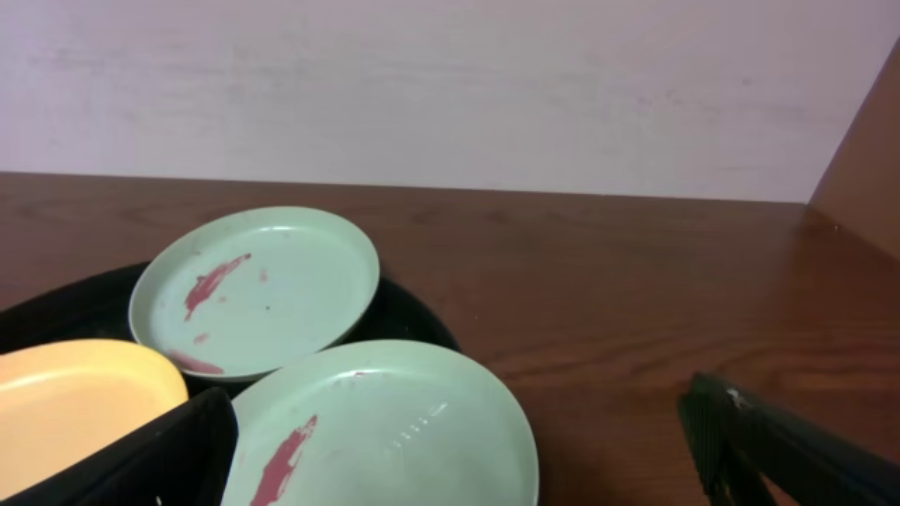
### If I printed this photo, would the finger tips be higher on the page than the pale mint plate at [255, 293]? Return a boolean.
False

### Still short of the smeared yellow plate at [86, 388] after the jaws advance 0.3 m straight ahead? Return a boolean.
False

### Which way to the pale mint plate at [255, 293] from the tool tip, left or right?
left

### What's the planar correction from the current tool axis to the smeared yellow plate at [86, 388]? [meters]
left: 0.228; down: 0.126

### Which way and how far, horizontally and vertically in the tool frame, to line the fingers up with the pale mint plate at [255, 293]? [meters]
left: 0.154; down: 0.110

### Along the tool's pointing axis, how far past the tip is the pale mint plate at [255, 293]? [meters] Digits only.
0.243

